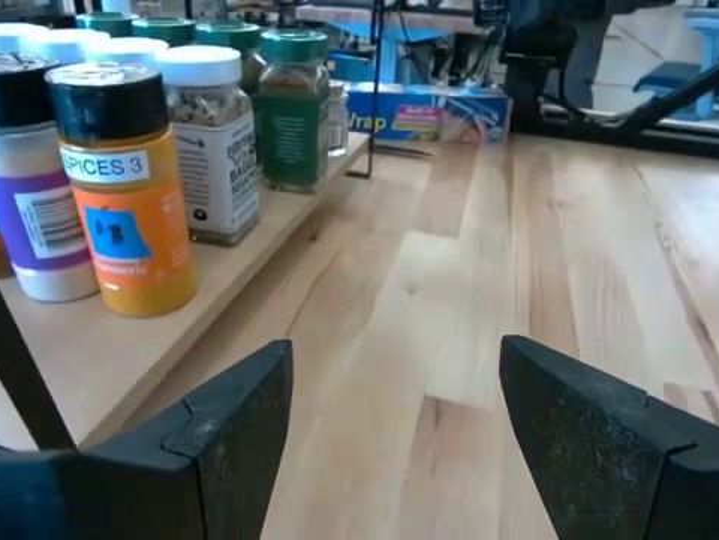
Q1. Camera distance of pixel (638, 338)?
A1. 12.3 inches.

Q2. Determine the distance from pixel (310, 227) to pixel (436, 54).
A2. 89.1 inches.

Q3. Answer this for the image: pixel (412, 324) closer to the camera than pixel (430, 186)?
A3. Yes.

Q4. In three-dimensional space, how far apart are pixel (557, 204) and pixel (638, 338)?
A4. 7.6 inches.

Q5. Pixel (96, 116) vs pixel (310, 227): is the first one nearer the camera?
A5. Yes.

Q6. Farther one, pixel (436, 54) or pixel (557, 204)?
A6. Pixel (436, 54).

